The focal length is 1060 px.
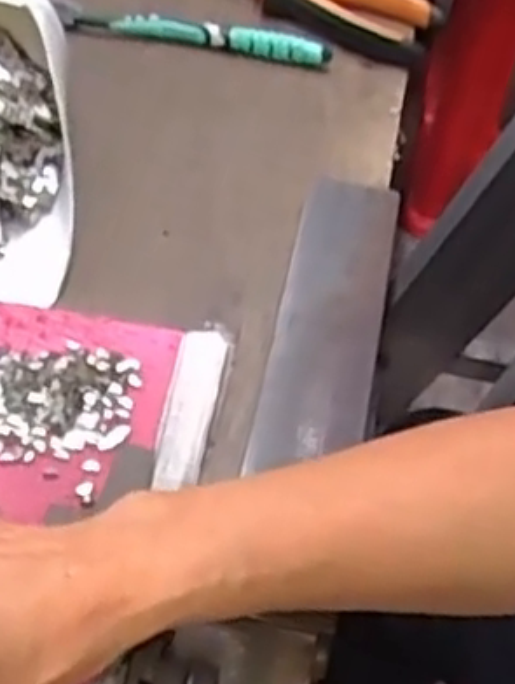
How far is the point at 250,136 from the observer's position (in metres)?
0.594

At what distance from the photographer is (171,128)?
589mm

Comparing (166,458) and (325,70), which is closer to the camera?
(166,458)

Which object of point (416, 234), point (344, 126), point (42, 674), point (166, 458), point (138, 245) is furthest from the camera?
point (416, 234)

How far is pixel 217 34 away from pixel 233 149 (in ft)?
0.307

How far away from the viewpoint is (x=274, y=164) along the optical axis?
1.908 ft

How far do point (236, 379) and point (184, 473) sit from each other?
59 mm

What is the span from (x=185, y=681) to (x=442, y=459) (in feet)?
0.400

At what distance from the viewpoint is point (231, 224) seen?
55.3 centimetres

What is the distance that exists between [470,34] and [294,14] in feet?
3.354

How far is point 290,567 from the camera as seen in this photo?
362 mm

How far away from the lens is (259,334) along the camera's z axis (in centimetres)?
51.0

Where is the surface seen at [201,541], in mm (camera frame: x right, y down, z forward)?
(-19, 66, 357)

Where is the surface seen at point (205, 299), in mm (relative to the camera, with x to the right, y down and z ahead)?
(-26, -21, 520)

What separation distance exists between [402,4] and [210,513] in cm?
41.7

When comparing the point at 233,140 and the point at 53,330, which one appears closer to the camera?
the point at 53,330

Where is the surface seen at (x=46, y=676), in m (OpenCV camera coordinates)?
(-0.067, 0.105, 0.341)

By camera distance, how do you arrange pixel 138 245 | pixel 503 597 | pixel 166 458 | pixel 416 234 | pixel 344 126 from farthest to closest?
pixel 416 234
pixel 344 126
pixel 138 245
pixel 166 458
pixel 503 597

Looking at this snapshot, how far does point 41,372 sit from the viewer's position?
464 mm

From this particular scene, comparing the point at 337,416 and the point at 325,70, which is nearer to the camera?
the point at 337,416

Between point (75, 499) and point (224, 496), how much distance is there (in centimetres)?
8.6

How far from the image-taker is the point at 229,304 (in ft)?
1.699

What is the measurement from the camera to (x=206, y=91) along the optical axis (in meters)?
0.613
